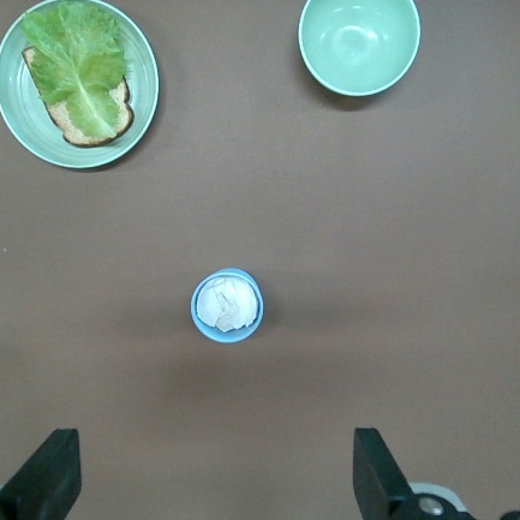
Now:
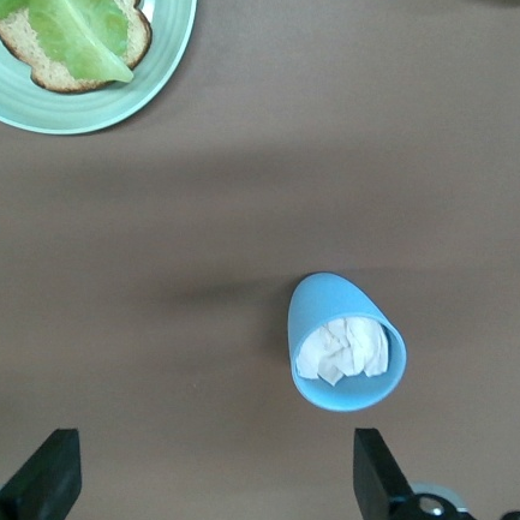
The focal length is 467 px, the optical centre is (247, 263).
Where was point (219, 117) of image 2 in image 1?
[170, 165]
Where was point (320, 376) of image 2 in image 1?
[216, 326]
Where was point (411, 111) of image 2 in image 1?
[288, 168]
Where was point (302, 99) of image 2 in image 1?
[220, 157]
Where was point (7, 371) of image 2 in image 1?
[18, 327]
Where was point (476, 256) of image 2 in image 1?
[338, 266]
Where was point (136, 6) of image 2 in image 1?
[126, 102]
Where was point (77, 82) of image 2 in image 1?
[87, 139]
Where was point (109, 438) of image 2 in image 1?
[80, 388]
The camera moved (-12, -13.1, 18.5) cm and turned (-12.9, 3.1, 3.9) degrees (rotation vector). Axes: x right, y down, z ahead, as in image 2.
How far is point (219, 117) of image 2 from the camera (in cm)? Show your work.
In image 1: (170, 165)
Lens distortion: small
With the camera's turn undone = (170, 165) rotated by (12.9, -3.1, -3.9) degrees = (126, 53)
Disparity in x = 126 - 219 = -93 px
Pixels from centre = 126 - 247 = -121 px
Depth = (focal length * move right - pixels from centre * move ahead) / disparity = (467 * (-12) - (-121) * 18.5) / (-93) = (-5604 - (-2238.5)) / (-93) = -3365.5 / (-93) = 36.2 cm
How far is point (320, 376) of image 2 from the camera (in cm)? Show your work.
In image 1: (216, 326)
Lens distortion: small
With the camera's turn undone = (216, 326) rotated by (12.9, -3.1, -3.9) degrees = (191, 223)
Disparity in y = 223 - 376 = -153 px
Pixels from centre = 223 - 263 = -40 px
Depth = (focal length * move down - pixels from centre * move ahead) / disparity = (467 * (-13.1) - (-40) * 18.5) / (-153) = (-6117.7 - (-740)) / (-153) = -5377.7 / (-153) = 35.1 cm
